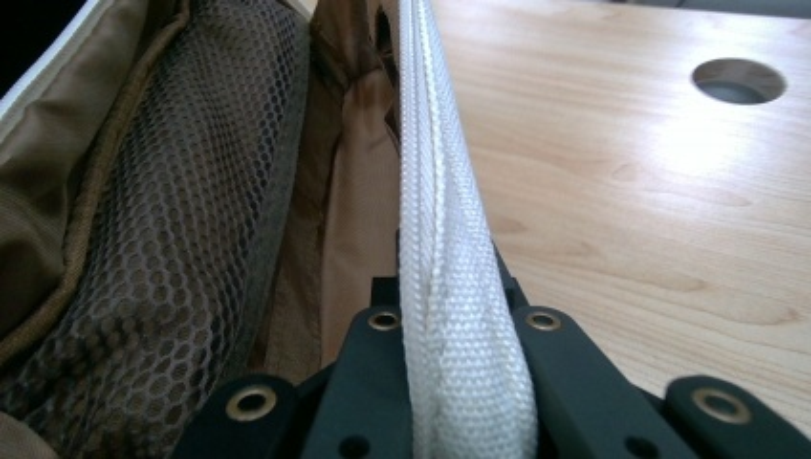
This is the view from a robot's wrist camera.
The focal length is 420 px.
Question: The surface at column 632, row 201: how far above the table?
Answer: 0.0 in.

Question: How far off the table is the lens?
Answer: 7.1 in.

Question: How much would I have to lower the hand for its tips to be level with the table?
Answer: 3.4 in.

